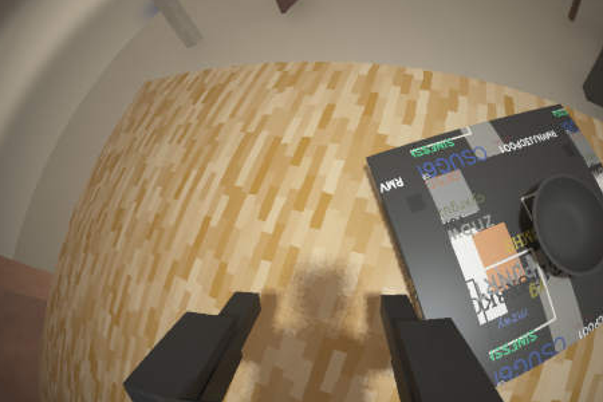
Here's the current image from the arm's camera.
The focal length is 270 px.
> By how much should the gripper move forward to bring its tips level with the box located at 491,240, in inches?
2in more.
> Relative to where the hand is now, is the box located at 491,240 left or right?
Hmm, right.
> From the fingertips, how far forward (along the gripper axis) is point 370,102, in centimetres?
That'd be 19cm.
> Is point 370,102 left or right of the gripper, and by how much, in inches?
Looks like 2in to the right.
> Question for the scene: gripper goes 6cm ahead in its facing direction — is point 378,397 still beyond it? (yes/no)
No
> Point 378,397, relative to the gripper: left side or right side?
Right.
